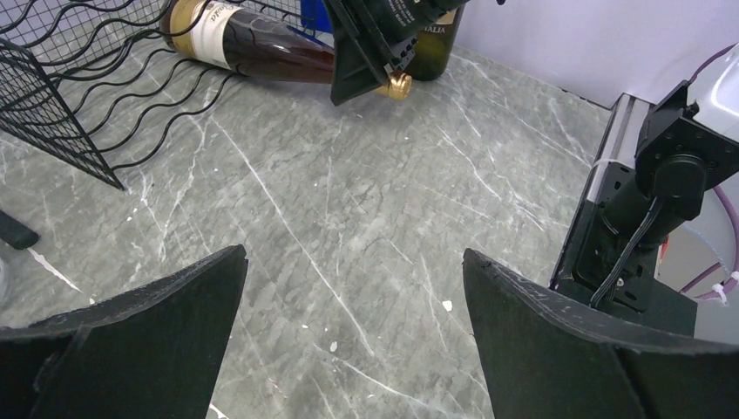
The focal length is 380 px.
Q1. Moving forward 500 mm along where it's aimed, does the hand stay short of the dark wine bottle @ 262,45?
A1. no

Q2. Is the gripper more to the left than the dark wine bottle @ 262,45 is?
A2. no

